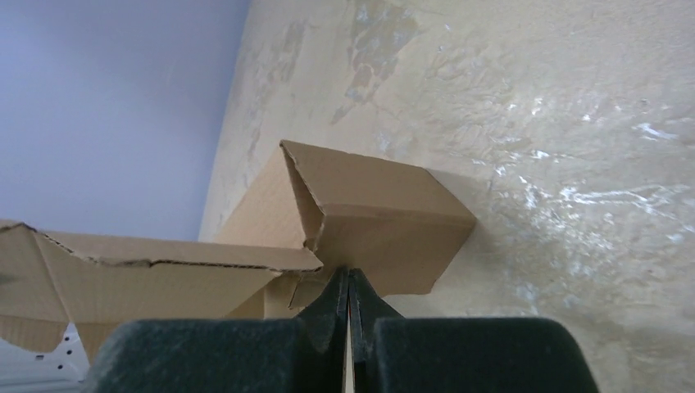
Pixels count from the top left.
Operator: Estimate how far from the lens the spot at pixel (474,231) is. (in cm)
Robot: 17.7 centimetres
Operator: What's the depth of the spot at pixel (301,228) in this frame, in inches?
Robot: 5.4 inches
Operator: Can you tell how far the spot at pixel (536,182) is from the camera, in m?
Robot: 0.153 metres
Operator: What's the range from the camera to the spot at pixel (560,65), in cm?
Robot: 15.2 centimetres
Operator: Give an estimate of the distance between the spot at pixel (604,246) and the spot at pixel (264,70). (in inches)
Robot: 21.0 inches
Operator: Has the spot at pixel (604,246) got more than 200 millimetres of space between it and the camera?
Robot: Nope
